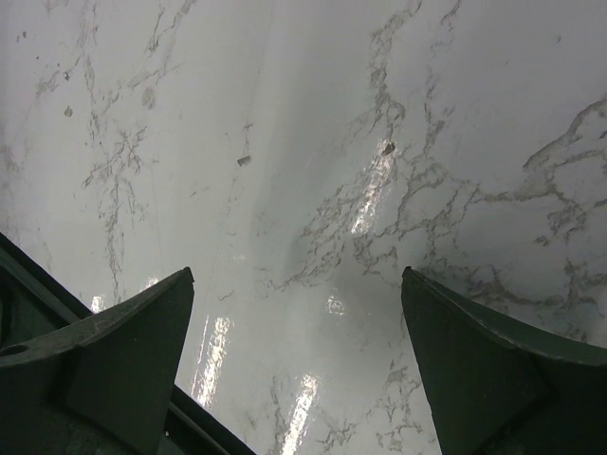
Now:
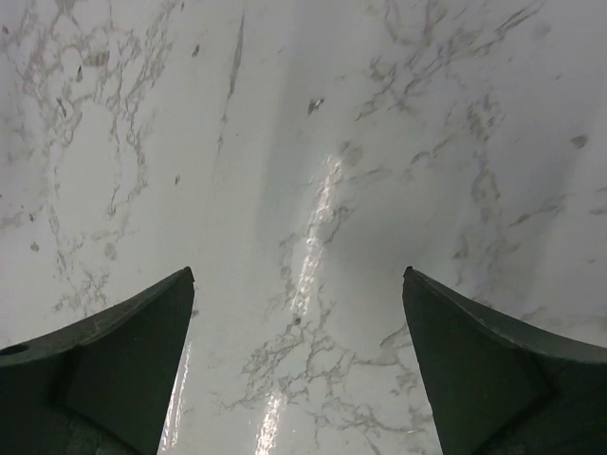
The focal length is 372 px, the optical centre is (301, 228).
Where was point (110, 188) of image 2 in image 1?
[154, 14]
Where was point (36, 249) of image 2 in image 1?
[69, 114]
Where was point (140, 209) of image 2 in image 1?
[188, 32]
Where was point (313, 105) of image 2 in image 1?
out of view
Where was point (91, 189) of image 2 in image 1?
[132, 22]
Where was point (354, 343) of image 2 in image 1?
[478, 170]
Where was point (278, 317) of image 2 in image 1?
[361, 146]
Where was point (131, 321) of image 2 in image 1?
on the gripper
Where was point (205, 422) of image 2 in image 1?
[247, 310]
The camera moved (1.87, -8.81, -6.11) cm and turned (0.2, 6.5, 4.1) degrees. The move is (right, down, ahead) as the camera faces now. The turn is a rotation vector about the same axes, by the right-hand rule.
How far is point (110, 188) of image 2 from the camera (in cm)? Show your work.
Same point in image 1: (154, 14)
Lens distortion: small
With the camera's turn undone = (154, 14) rotated by (-0.2, -6.5, -4.1) degrees = (87, 17)
Disparity in y = 17 - 188 = -171 px
Pixels from centre = 17 - 228 = -211 px
Depth = (focal length * move down - pixels from centre * move ahead) / disparity = (372 * (-8.81) - (-211) * (-6.11)) / (-171) = (-3277.32 - 1289.21) / (-171) = -4566.53 / (-171) = 26.7 cm
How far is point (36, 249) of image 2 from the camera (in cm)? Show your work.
Same point in image 1: (69, 114)
Lens distortion: small
With the camera's turn undone = (69, 114) rotated by (-0.2, -6.5, -4.1) degrees = (-3, 126)
Disparity in y = 126 - 249 = -123 px
Pixels from centre = 126 - 228 = -102 px
Depth = (focal length * move down - pixels from centre * move ahead) / disparity = (372 * (-8.81) - (-102) * (-6.11)) / (-123) = (-3277.32 - 623.22) / (-123) = -3900.54 / (-123) = 31.7 cm
